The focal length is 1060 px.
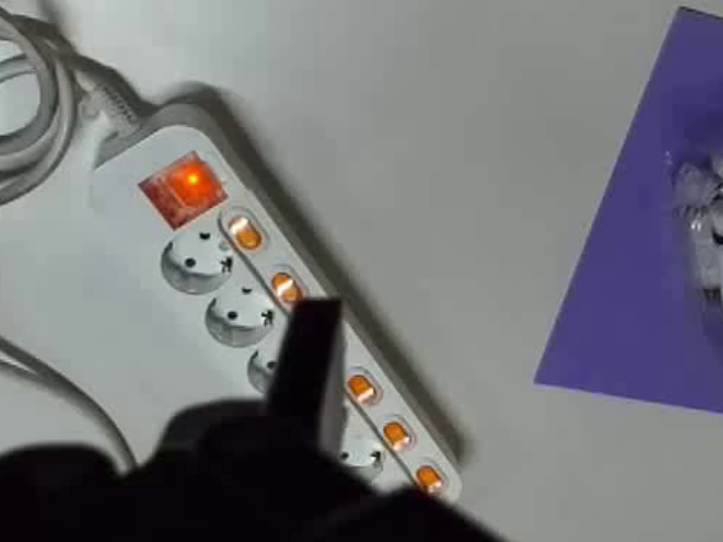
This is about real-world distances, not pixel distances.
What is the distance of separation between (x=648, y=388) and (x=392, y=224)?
222mm

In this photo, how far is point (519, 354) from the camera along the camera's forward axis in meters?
0.69

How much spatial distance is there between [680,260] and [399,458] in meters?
0.22

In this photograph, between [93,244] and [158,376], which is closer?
[93,244]

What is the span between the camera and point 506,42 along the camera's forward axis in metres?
0.59

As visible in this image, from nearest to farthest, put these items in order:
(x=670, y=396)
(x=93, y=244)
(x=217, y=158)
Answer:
(x=217, y=158) < (x=93, y=244) < (x=670, y=396)

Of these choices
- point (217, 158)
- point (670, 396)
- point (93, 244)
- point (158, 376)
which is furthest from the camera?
point (670, 396)

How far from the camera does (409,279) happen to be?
0.66 metres

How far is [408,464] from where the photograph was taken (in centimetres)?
67.5

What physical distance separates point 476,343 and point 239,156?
0.651ft

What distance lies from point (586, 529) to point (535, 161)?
0.983 ft

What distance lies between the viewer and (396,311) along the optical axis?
667 mm

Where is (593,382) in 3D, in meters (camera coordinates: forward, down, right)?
(0.709, 0.075, 0.157)

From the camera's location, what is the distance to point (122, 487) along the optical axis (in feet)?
0.38

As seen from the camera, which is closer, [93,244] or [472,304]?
[93,244]

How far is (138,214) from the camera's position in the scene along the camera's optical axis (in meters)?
0.57

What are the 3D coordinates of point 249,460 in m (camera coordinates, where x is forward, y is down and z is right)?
(0.114, 0.020, -0.012)

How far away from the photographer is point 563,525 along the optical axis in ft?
2.53

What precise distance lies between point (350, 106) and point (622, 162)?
0.560ft

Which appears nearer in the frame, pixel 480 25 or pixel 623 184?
pixel 480 25

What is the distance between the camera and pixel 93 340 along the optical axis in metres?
0.65

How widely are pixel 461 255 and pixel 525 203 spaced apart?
0.05 meters

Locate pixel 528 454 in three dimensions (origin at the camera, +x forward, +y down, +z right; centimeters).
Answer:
(73.4, 12.7, 11.6)
